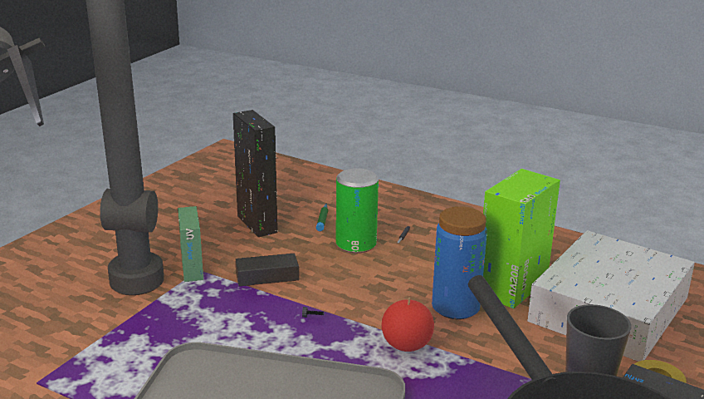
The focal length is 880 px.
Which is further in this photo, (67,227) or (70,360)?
(67,227)

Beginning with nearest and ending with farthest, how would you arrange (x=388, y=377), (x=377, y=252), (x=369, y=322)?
(x=388, y=377), (x=369, y=322), (x=377, y=252)

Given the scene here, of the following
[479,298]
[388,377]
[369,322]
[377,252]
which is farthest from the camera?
[377,252]

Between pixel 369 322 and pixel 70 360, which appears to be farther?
pixel 369 322

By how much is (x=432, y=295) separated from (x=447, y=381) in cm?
17.1

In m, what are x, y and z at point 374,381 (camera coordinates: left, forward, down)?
(-0.028, 1.102, 0.226)

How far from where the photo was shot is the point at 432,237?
1460mm

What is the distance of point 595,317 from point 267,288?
483mm

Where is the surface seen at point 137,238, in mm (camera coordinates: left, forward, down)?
(306, 1261, 55)

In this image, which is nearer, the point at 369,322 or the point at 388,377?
the point at 388,377

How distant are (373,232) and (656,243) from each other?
1675mm

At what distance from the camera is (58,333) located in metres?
1.19

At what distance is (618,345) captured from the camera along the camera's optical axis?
1.01 meters

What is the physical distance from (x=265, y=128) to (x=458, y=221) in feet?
1.20

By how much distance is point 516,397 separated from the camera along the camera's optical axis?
2.992 feet

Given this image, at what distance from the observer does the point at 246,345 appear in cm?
117.2

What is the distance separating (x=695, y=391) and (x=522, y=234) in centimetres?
32.2

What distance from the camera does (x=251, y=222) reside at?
146.2cm

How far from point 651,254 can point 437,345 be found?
14.08 inches

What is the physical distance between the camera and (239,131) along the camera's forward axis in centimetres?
142.5

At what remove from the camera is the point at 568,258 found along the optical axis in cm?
127.5

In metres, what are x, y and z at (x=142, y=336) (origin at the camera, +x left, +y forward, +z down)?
(0.282, 1.187, 0.183)

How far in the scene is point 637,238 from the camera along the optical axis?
282.1 cm
